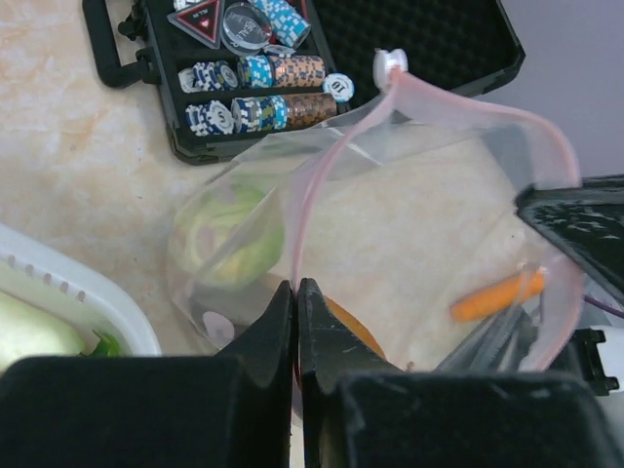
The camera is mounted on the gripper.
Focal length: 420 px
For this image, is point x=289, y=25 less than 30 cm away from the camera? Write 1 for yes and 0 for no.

0

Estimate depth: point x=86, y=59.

46.3 cm.

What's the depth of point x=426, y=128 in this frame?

19.4 cm.

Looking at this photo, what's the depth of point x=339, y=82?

52.6 cm.

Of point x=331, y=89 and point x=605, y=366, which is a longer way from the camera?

Point x=331, y=89.

